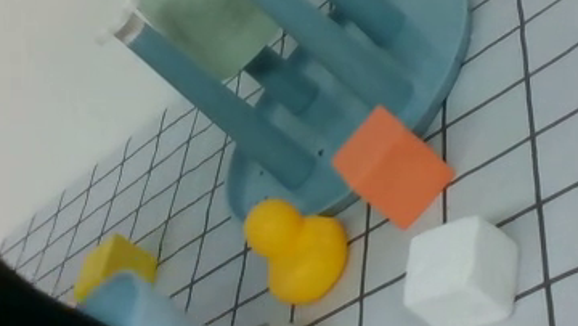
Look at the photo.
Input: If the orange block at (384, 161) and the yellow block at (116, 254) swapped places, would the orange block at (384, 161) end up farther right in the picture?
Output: No.
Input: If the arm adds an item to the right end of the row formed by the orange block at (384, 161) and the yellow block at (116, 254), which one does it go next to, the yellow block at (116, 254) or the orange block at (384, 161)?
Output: The orange block.
